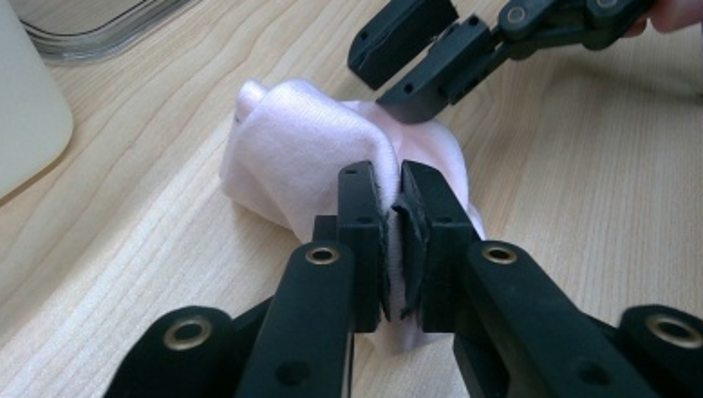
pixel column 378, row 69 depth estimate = 14.3 centimetres
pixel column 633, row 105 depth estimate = 20.9 centimetres
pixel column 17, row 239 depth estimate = 13.7 centimetres
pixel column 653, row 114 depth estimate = 20.7 centimetres
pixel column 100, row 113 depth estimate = 17.3 centimetres
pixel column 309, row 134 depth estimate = 9.4 centimetres
